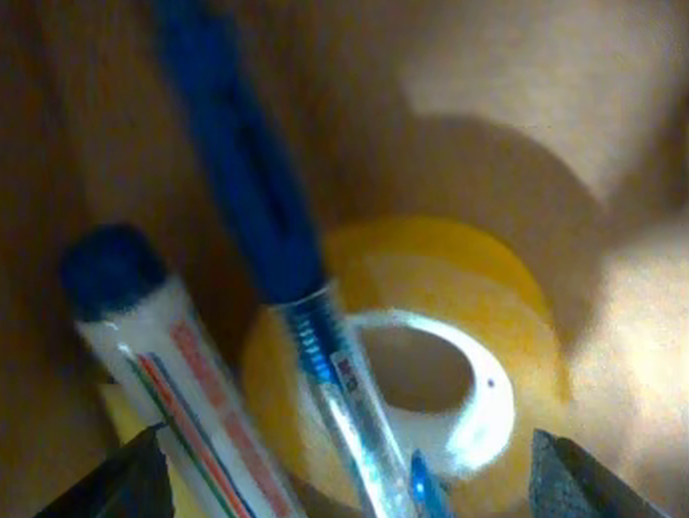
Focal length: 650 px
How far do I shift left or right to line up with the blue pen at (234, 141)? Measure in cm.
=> My estimate is 1.8 centimeters to the left.
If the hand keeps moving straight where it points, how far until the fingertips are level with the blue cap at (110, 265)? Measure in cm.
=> Looks like 0.9 centimeters.
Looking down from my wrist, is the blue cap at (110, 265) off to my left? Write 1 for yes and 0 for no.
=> 1
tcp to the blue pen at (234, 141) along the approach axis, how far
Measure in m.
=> Approx. 0.023 meters.
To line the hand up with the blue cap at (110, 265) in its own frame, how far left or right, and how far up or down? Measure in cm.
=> You'd move 3.4 centimeters to the left and 2.9 centimeters up.
